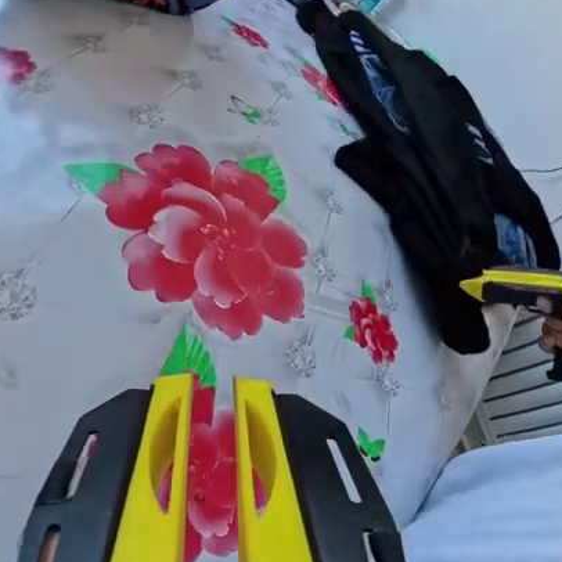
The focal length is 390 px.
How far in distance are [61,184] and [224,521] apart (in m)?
0.294

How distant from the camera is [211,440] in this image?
256 mm

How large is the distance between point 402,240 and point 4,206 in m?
0.493

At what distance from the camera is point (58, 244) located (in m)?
0.263

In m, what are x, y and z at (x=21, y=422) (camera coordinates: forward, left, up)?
(0.189, 0.157, -0.079)

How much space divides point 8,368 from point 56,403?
0.038m

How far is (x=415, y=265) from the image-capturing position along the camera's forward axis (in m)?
0.568

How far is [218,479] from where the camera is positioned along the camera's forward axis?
245 mm

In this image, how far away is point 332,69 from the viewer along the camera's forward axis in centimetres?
74.3

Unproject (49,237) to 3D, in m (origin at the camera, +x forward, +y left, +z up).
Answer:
(0.261, 0.170, 0.040)

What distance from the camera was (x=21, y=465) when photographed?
0.176 meters

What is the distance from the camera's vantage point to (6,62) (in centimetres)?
32.0

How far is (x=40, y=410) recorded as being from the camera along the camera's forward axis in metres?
0.200

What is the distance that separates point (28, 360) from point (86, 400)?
4.7 centimetres

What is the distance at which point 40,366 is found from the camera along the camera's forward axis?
0.213 meters

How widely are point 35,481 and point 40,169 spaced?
246 mm

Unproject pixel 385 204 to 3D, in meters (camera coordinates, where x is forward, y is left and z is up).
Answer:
(0.587, -0.157, 0.119)
